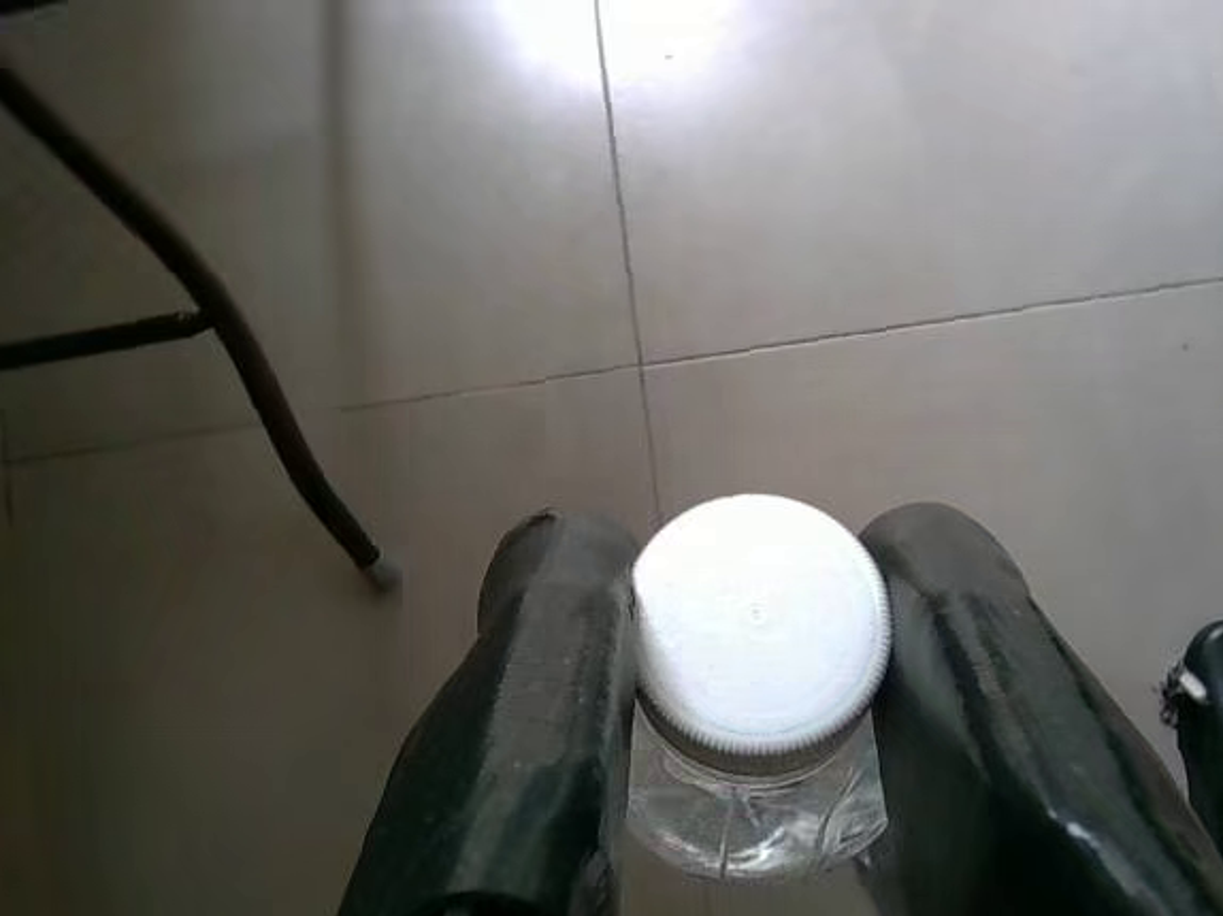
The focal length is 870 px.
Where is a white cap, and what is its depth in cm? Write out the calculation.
Pixel: (763, 631)
Opposite edges: (752, 494), (774, 755)
Span in the image = sqrt((774 - 752)**2 + (755 - 494)**2) = 262 px
Actual span ~ 2.8 cm
Distance from the camera = focal length * actual span / span in the image = 870 * 2.8 / 262 = 9.3 cm
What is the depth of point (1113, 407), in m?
0.654
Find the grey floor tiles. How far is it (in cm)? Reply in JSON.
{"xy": [895, 192], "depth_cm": 67.6}
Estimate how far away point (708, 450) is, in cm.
69.5
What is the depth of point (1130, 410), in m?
0.652
